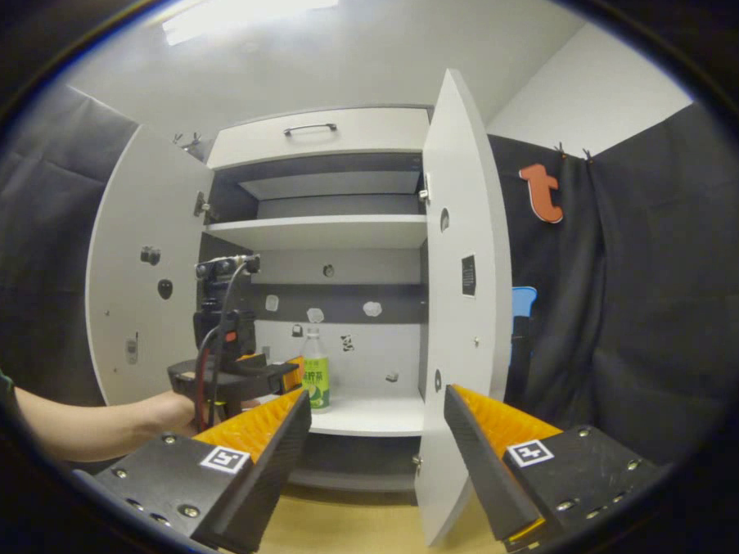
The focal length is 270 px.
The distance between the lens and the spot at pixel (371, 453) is sixty-nine centimetres.
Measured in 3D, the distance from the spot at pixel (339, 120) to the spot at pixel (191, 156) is thirty-five centimetres.
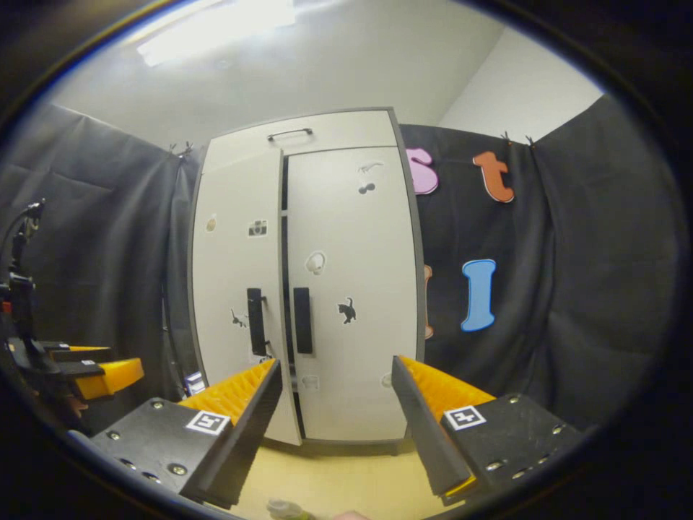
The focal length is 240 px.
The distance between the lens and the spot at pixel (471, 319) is eighty-one centimetres.
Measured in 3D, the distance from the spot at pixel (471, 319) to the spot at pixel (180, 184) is one hundred forty-eight centimetres.
